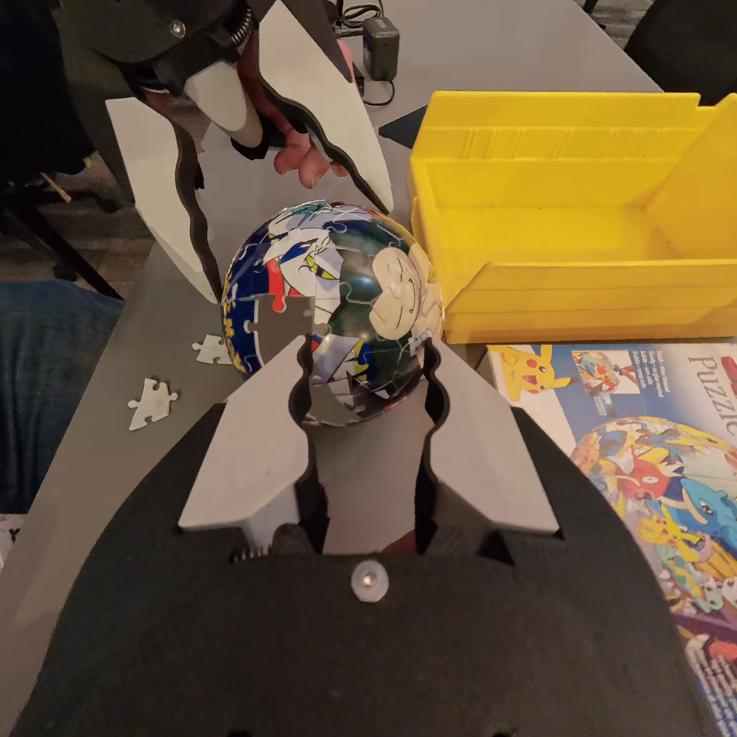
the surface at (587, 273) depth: 18 centimetres.
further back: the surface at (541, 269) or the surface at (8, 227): The surface at (8, 227).
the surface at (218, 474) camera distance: 7 centimetres.
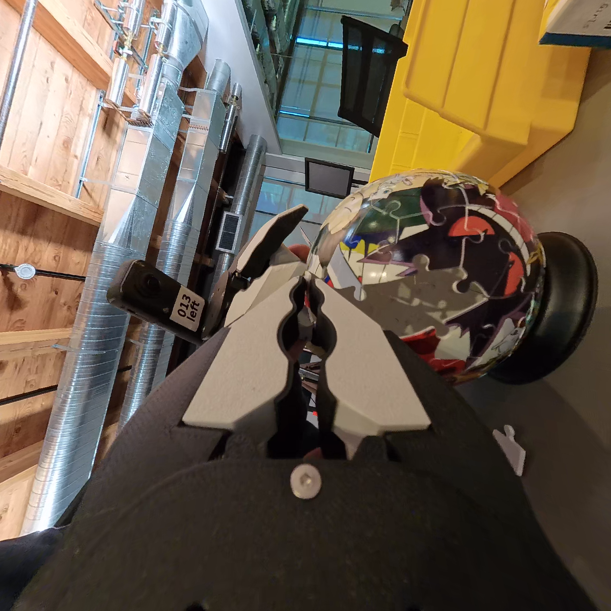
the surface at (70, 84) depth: 225 centimetres.
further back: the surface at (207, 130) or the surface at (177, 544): The surface at (207, 130).
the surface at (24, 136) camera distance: 203 centimetres.
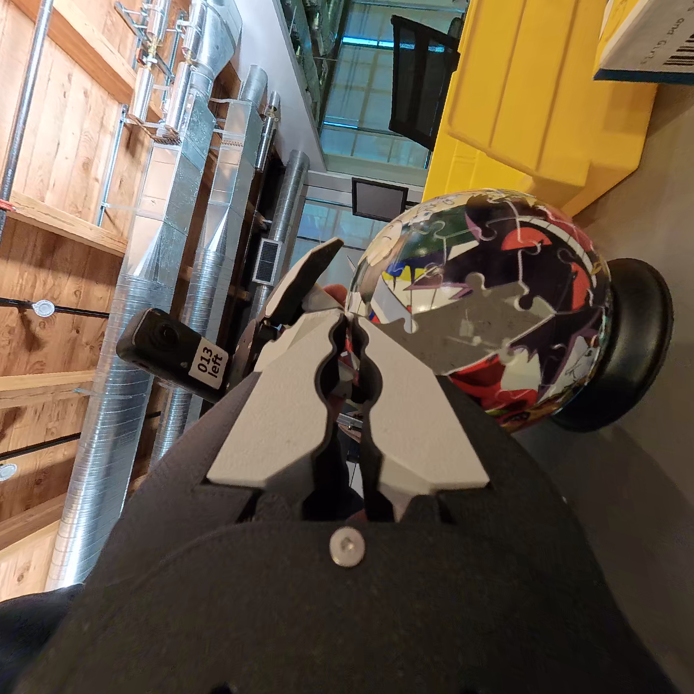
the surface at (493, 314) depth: 11 centimetres.
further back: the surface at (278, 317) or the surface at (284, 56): The surface at (284, 56).
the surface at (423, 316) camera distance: 12 centimetres.
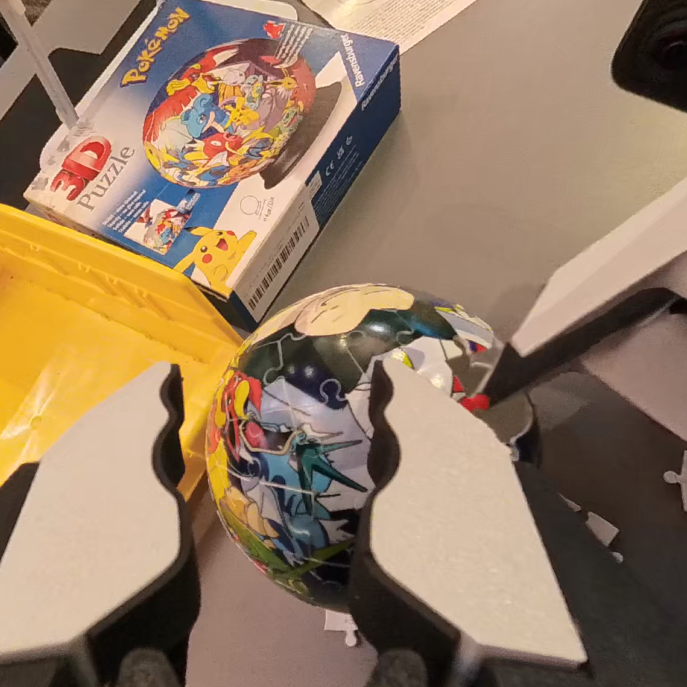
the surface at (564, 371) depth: 18 centimetres.
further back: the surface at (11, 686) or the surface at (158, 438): The surface at (158, 438).
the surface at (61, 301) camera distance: 36 centimetres.
